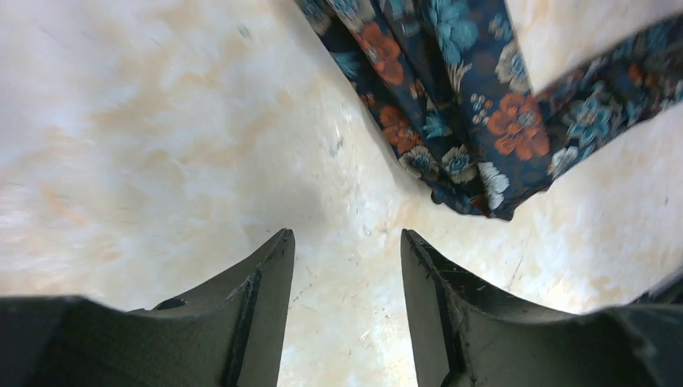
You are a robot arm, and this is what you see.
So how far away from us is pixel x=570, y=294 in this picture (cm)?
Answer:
28.8
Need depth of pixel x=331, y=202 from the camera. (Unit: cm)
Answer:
18.7
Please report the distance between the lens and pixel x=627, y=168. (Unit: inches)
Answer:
11.4
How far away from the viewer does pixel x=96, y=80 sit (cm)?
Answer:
13.7
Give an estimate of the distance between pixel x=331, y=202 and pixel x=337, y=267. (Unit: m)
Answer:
0.037
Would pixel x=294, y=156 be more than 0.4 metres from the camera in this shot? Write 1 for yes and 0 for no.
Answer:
0
